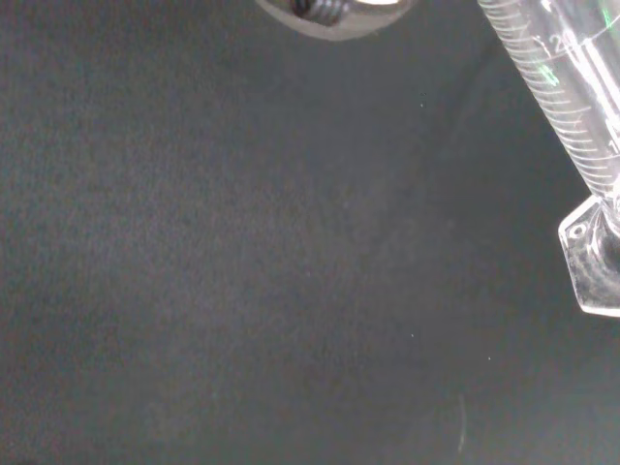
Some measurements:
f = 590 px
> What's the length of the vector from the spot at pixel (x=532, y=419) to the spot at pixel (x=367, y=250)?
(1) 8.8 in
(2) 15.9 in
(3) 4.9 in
1
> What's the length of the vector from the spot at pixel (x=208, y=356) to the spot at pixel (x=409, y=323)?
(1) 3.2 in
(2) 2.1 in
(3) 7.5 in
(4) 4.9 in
4
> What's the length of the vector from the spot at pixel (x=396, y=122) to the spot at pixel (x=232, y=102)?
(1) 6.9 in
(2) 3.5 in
2
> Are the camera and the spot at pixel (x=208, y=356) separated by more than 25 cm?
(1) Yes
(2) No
1
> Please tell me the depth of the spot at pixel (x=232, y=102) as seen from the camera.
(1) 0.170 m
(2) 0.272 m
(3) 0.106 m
2
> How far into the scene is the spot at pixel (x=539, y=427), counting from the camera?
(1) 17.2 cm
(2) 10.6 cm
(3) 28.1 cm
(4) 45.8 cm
4
